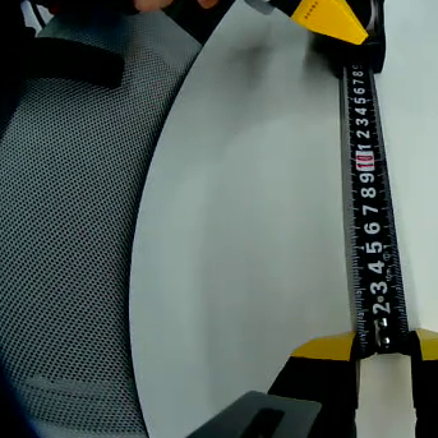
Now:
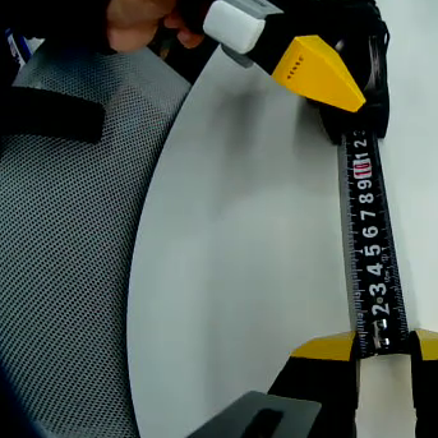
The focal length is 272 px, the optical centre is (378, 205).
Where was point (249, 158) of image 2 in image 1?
[259, 98]
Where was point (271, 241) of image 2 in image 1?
[276, 161]
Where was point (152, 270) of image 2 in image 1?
[160, 199]
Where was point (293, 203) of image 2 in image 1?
[297, 130]
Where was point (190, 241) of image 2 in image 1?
[200, 169]
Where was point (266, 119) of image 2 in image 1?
[274, 67]
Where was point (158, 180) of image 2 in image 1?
[171, 124]
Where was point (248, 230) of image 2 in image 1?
[255, 153]
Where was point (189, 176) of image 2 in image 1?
[201, 117]
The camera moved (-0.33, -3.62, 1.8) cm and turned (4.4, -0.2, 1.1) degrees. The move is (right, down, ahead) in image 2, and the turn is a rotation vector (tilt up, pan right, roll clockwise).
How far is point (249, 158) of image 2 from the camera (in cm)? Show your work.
Match in image 1: (259, 98)
Lens distortion: too large to triangulate
Depth ≈ 18.1 cm
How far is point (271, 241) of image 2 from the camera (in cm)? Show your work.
Match in image 1: (276, 161)
Lens distortion: too large to triangulate
Depth ≈ 15.1 cm
